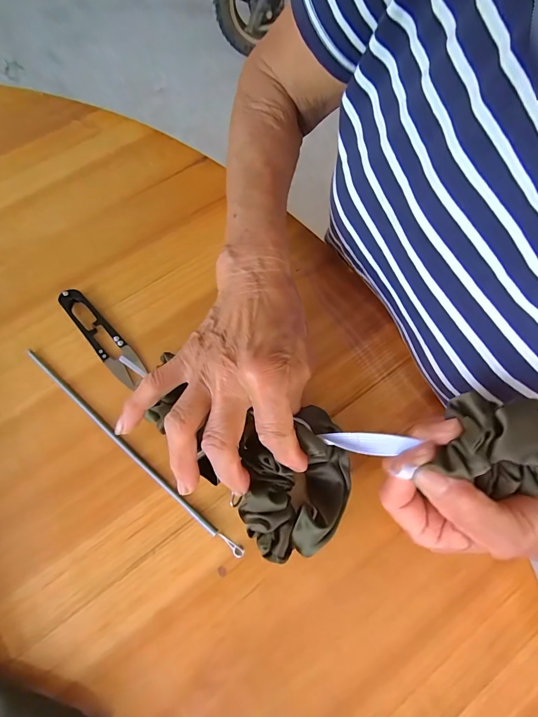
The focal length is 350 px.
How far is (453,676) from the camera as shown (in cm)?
21.6

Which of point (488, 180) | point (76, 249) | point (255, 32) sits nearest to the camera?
point (488, 180)

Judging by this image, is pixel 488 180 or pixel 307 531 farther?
pixel 307 531

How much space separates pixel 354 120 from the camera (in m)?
0.22

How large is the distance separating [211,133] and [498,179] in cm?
150.6

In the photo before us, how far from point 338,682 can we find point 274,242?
0.27 meters

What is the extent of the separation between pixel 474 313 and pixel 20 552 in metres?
0.33

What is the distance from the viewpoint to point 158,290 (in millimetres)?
298

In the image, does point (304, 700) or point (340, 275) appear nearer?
point (304, 700)

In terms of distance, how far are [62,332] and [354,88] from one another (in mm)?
274

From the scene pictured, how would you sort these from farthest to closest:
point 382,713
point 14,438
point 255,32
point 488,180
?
1. point 255,32
2. point 14,438
3. point 382,713
4. point 488,180

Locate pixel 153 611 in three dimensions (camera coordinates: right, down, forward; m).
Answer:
(-0.075, 0.163, 0.225)

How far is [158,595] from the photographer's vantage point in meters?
0.23

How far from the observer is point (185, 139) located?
144.8 cm

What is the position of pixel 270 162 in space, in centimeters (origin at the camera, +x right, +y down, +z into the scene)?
(0.1, -14.4, 25.6)

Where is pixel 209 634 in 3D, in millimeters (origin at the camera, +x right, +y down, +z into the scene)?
(-38, 176, 222)

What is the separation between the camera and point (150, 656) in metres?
0.22

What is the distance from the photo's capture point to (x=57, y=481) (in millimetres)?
248

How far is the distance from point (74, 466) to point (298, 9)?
336 mm

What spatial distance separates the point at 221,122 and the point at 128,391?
1.48 metres

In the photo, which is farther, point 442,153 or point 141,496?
point 141,496

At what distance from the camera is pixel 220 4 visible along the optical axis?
3.903 feet

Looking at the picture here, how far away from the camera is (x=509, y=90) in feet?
0.49
